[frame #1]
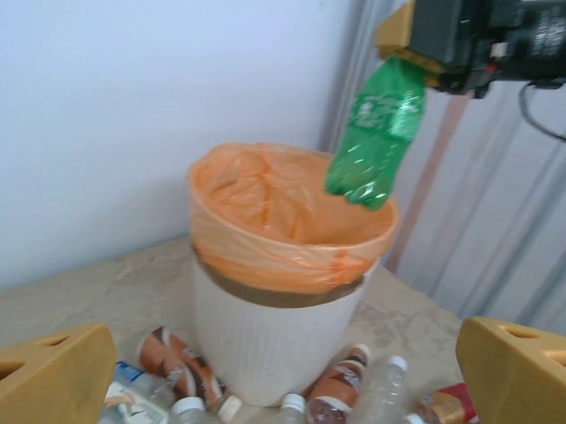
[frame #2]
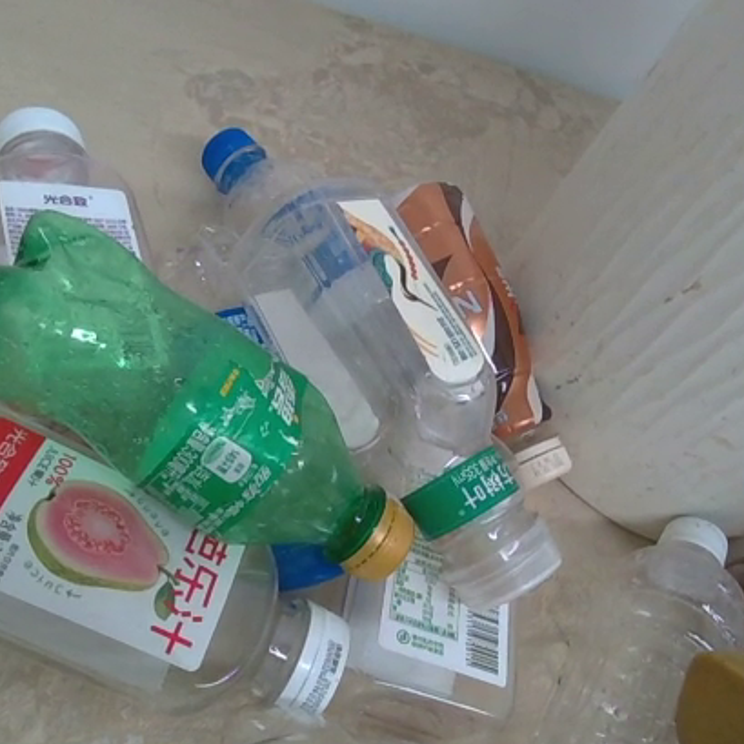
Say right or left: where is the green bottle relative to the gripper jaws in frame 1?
Right
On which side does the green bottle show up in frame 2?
Left
